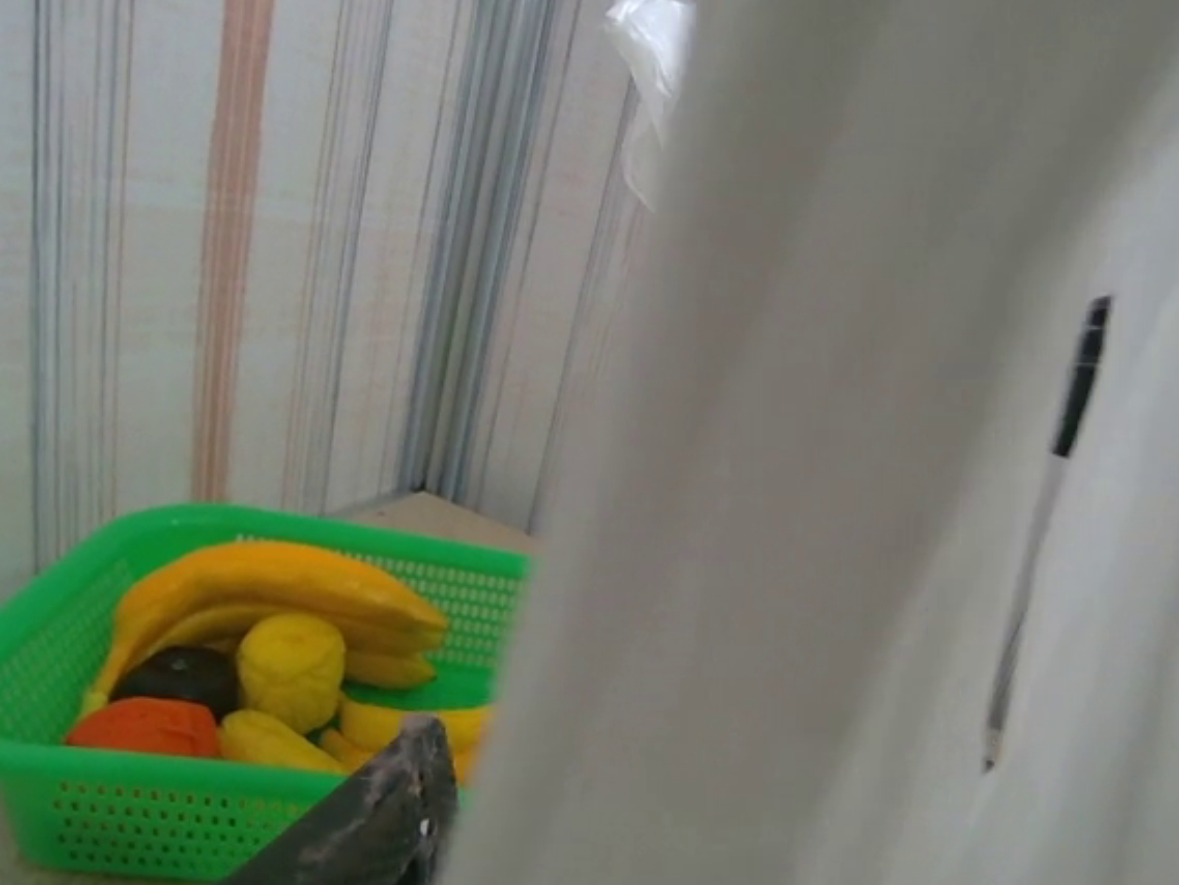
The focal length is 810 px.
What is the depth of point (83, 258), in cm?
52.8
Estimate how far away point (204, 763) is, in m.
0.342
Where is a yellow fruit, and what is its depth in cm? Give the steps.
Location: (293, 653)
Edge pixels: (239, 673), (342, 673)
Size in pixels = 342 - 239 = 103 px
Real size: about 5.8 cm
Distance = focal length * real size / size in pixels = 810 * 5.8 / 103 = 45.6 cm
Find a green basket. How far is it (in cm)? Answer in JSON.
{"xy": [94, 811], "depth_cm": 35.7}
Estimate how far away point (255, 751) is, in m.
0.424
